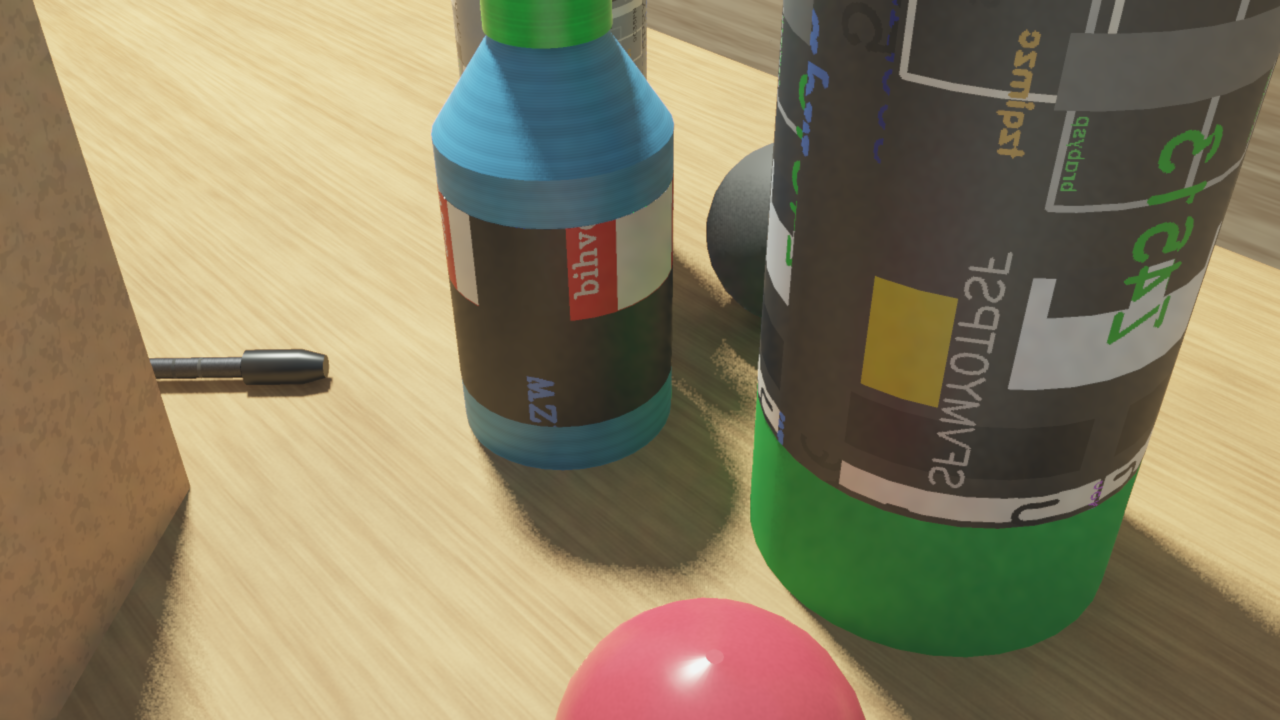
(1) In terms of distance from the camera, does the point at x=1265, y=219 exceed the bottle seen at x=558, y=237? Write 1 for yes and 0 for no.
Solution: 1
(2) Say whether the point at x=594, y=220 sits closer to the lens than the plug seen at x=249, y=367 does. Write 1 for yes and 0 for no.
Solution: 1
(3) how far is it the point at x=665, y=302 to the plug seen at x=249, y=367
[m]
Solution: 0.125 metres
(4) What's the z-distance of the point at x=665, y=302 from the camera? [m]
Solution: 0.296 metres
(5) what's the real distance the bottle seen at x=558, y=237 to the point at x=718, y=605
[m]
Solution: 0.102 metres
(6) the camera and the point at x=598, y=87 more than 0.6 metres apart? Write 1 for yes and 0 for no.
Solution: 0
